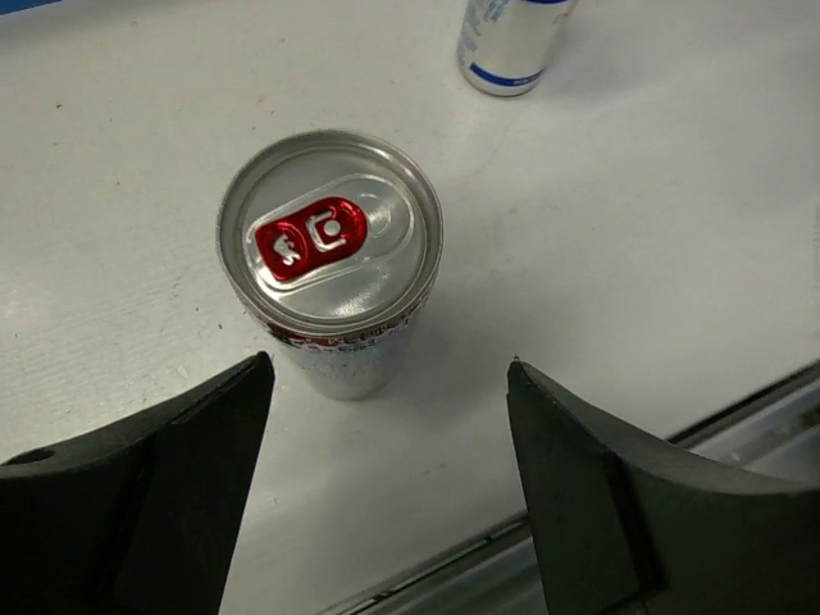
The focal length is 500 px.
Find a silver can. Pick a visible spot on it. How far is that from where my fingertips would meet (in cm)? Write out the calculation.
Where the fingertips would meet: pixel (388, 370), depth ≈ 14.9 cm
Silver can: pixel (331, 229), depth ≈ 11.4 cm
Ahead = object depth - fingertip depth = 11.4 - 14.9 = -3.5 cm
Right of the fingertips ≈ -1.2 cm
Down from the fingertips ≈ -3.6 cm
Distance = √(ahead² + right² + down²) = √((-3.5)² + (-1.2)² + (-3.6)²) = 5.2 cm
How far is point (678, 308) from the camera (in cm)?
26.4
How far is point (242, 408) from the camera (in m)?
0.125
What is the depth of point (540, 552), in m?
0.113
